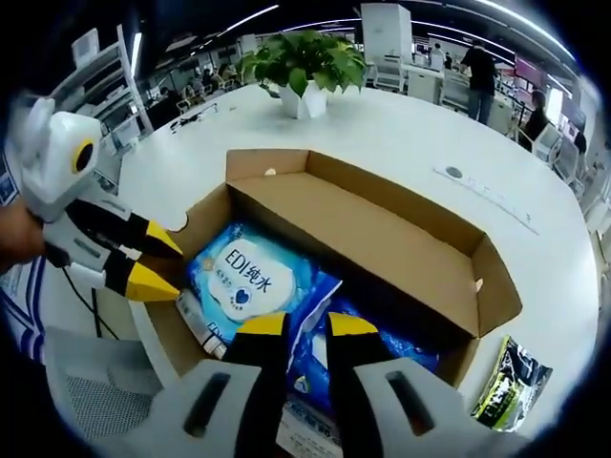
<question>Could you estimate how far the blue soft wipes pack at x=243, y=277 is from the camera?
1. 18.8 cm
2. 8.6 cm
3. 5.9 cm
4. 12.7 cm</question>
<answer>1.</answer>
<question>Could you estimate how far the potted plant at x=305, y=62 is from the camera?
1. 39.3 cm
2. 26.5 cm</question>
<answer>1.</answer>
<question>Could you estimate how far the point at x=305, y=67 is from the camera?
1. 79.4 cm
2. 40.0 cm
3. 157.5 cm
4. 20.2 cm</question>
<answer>2.</answer>
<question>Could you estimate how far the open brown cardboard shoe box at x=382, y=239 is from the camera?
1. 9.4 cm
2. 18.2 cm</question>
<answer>2.</answer>
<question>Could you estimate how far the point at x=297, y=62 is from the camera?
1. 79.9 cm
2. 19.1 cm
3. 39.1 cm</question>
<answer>3.</answer>
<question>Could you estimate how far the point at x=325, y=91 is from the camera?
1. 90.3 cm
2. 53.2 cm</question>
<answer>2.</answer>
